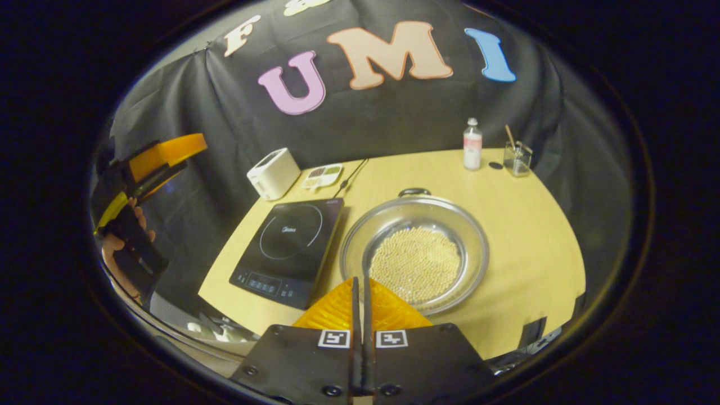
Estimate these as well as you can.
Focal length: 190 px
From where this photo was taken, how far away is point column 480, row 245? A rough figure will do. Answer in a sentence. Point column 480, row 245 appears at a camera distance of 10 inches.
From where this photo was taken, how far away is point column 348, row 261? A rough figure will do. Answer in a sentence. Point column 348, row 261 appears at a camera distance of 12 inches.
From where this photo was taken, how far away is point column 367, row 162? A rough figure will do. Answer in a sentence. Point column 367, row 162 appears at a camera distance of 28 inches.
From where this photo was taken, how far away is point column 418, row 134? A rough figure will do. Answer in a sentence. Point column 418, row 134 appears at a camera distance of 24 inches.
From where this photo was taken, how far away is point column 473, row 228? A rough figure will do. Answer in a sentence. Point column 473, row 228 appears at a camera distance of 12 inches.
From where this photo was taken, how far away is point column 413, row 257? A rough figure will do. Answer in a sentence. Point column 413, row 257 appears at a camera distance of 13 inches.
